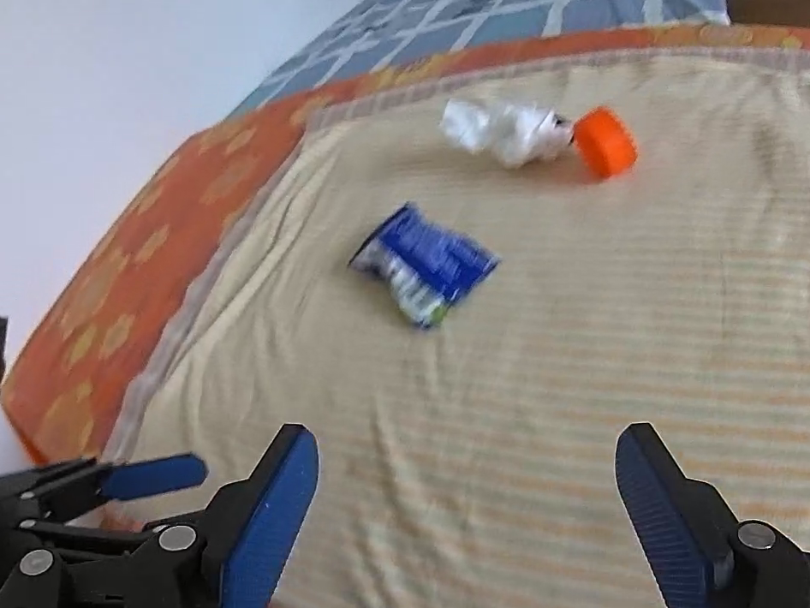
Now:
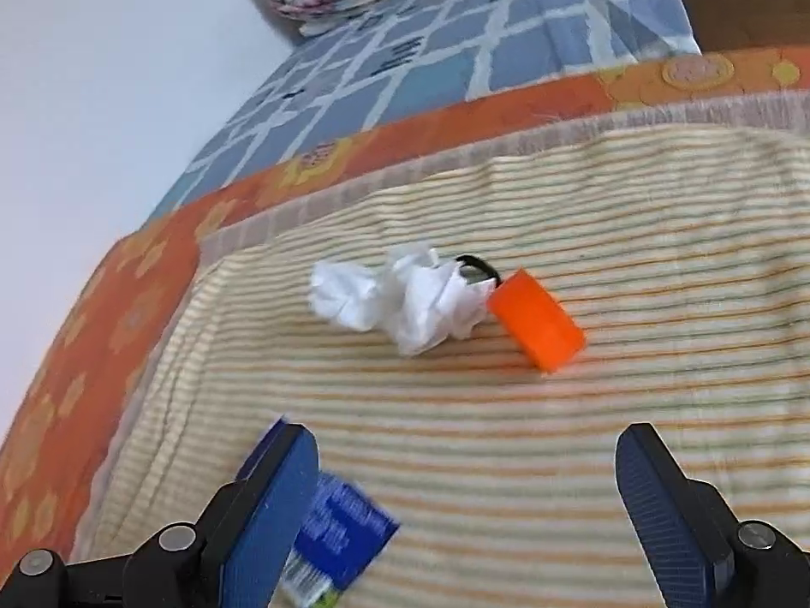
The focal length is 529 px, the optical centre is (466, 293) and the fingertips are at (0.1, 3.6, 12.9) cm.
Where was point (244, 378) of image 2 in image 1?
[362, 194]
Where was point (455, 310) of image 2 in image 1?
[547, 139]
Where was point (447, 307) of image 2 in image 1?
[543, 134]
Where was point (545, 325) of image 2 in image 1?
[614, 135]
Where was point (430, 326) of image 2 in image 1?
[530, 143]
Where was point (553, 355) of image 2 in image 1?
[618, 160]
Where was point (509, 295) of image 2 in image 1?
[592, 117]
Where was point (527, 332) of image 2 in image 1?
[602, 140]
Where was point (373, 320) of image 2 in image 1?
[485, 144]
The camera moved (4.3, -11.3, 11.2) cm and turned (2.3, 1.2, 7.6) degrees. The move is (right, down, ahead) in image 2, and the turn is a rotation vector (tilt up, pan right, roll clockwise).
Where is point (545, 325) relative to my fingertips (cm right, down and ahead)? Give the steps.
Match in image 1: (614, 135)
Lens distortion: too large to triangulate
Estimated depth ≈ 21.3 cm
Right of the camera = (x - centre x) * depth / focal length = (545 - 466) * 21.3 / 529 = 3.2 cm
Down from the camera = (y - centre y) * depth / focal length = (325 - 293) * 21.3 / 529 = 1.3 cm
Offset = (right, down, depth) - fingertips = (3.2, 1.3, 21.3) - (0.1, 3.6, 12.9) = (3.1, -2.3, 8.4) cm
Between the fingers? no
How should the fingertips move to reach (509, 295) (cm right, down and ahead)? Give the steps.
Match in image 1: (592, 117)
Lens distortion: too large to triangulate
Estimated depth ≈ 22.0 cm
Right of the camera = (x - centre x) * depth / focal length = (509 - 466) * 22.0 / 529 = 1.8 cm
Down from the camera = (y - centre y) * depth / focal length = (295 - 293) * 22.0 / 529 = 0.1 cm
Offset = (right, down, depth) - fingertips = (1.8, 0.1, 22.0) - (0.1, 3.6, 12.9) = (1.7, -3.5, 9.1) cm
Between the fingers? no
